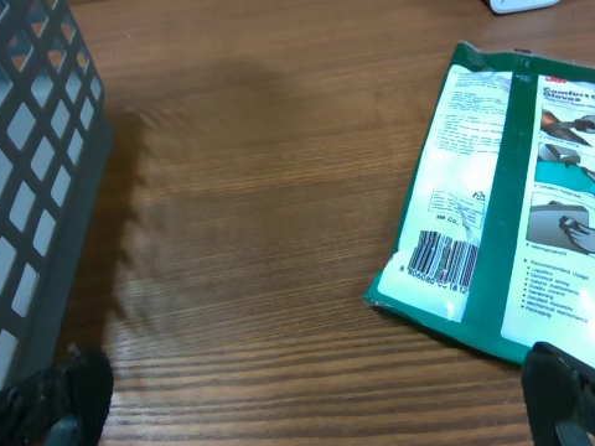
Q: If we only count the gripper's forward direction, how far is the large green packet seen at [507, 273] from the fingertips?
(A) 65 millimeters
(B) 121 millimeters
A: (B)
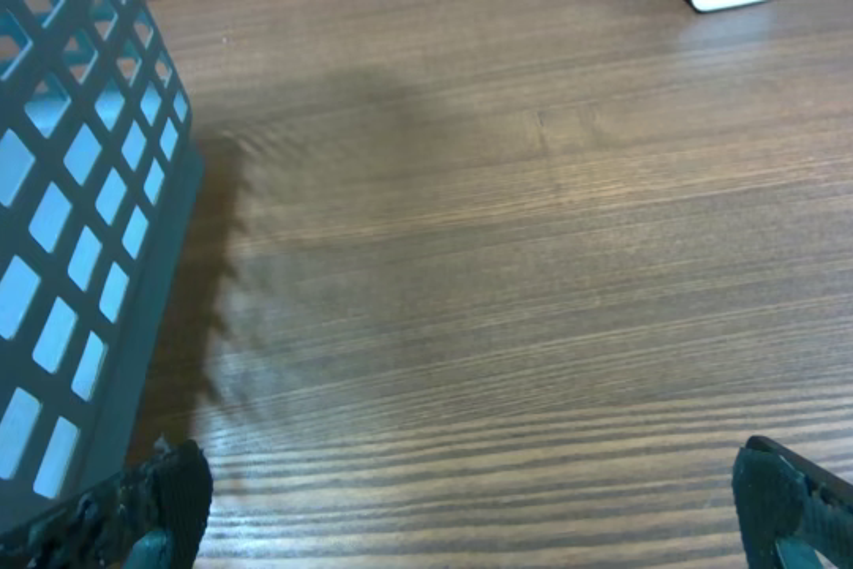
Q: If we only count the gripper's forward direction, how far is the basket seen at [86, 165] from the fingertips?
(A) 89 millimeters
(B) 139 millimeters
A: (B)
